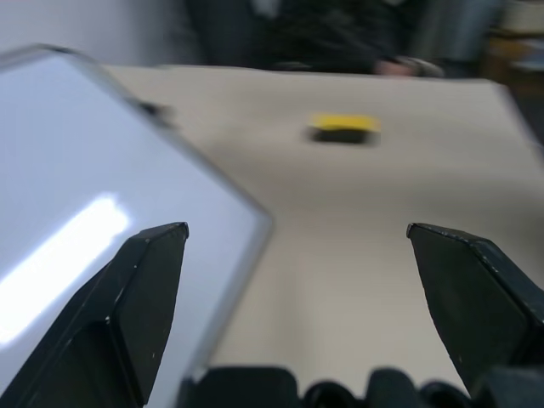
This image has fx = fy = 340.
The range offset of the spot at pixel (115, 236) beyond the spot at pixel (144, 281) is eleven centimetres.
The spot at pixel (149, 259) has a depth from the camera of seven centimetres.
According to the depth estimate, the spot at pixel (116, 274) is seven centimetres from the camera.
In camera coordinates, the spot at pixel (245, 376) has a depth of five centimetres.
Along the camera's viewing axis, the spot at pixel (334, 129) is thirty-seven centimetres out.
